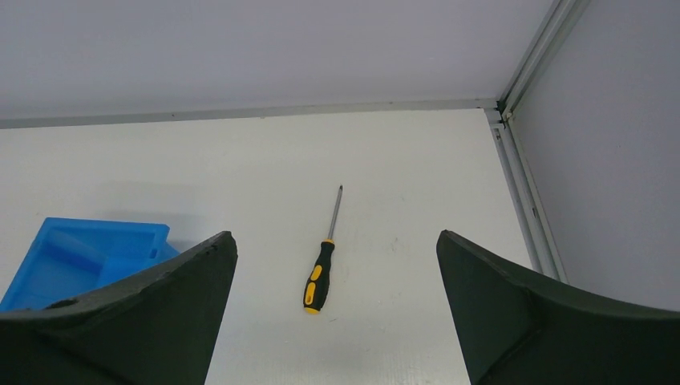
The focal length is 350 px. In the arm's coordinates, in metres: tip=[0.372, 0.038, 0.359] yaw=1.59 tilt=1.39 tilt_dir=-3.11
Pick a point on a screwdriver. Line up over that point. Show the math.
Screwdriver: pixel (319, 277)
Going straight down, the gripper lands at: (345, 338)
Gap right in the picture ≈ -0.034 m
Gap up in the picture ≈ 0.074 m
Picture right, in the arm's axes = (cos(yaw), sin(yaw)) = (cos(1.59), sin(1.59)) = (-0.019, 1.000)
Picture up, in the arm's axes = (-sin(yaw), cos(yaw)) = (-1.000, -0.019)
Move = gap right × picture right + gap up × picture up = -0.034 × (-0.019, 1.000) + 0.074 × (-1.000, -0.019) = (-0.073, -0.035) m
Goal = tip + move = (0.372, 0.038) + (-0.073, -0.035) = (0.299, 0.003) m
Length of the move = √((-0.073)² + (-0.035)²) = 0.081 m
Lined up already (within 0.02 m)? 0.081 ≥ 0.02, so no
